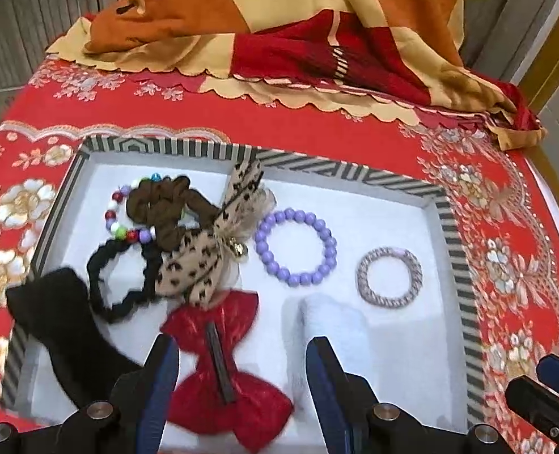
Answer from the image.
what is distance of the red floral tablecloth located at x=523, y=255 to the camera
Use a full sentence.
The photo places the red floral tablecloth located at x=523, y=255 at a depth of 346 millimeters.

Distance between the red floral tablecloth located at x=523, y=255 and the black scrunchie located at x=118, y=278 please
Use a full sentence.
The segment joining the red floral tablecloth located at x=523, y=255 and the black scrunchie located at x=118, y=278 has a length of 428 millimeters.

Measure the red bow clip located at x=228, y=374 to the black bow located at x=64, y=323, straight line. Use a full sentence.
distance from the red bow clip located at x=228, y=374 to the black bow located at x=64, y=323 is roughly 105 millimeters

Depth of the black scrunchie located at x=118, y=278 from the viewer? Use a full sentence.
The depth of the black scrunchie located at x=118, y=278 is 235 millimeters.

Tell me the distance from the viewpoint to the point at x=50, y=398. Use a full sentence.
Measured from the camera, the point at x=50, y=398 is 177 millimeters away.

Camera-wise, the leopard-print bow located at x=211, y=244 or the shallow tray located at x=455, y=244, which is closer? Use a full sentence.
Between the shallow tray located at x=455, y=244 and the leopard-print bow located at x=211, y=244, the nearer to the camera turns out to be the leopard-print bow.

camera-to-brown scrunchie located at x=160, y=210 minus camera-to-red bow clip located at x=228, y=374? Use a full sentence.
The depth offset of the brown scrunchie located at x=160, y=210 relative to the red bow clip located at x=228, y=374 is 49 millimeters.

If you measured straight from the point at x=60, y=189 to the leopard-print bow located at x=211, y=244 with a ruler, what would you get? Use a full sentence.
The distance separating the point at x=60, y=189 and the leopard-print bow located at x=211, y=244 is roughly 130 millimeters.

